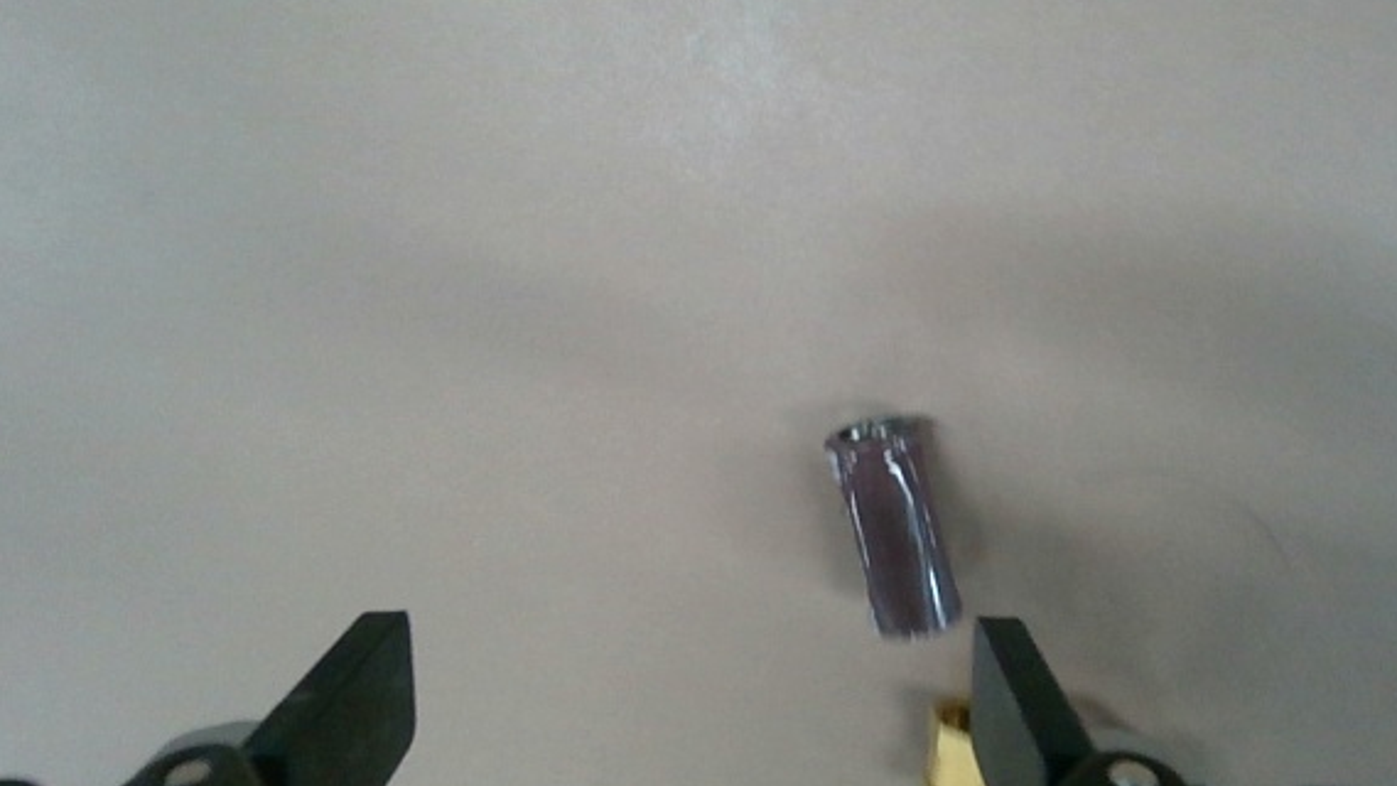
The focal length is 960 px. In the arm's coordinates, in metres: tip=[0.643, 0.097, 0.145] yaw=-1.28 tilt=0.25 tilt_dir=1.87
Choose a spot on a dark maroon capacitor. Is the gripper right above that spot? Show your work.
Dark maroon capacitor: at (877, 455)
Going straight down, the gripper lands at: (831, 459)
Offset right in the picture: about 0.018 m
Offset up in the picture: about 0.008 m
Picture right, in the arm's axes = (cos(yaw), sin(yaw)) = (cos(-1.28), sin(-1.28)) = (0.287, -0.958)
Picture up, in the arm's axes = (-sin(yaw), cos(yaw)) = (0.958, 0.287)
Move = offset right * picture right + offset up * picture up = 0.018 * (0.287, -0.958) + 0.008 * (0.958, 0.287) = (0.013, -0.015) m
Goal = tip + move = (0.643, 0.097) + (0.013, -0.015) = (0.656, 0.082) m
Length of the move = sqrt(0.013^2 + (-0.015)^2) = 0.01985 m
Lined up (within 0.02 m)? 0.01985 < 0.02, so yes
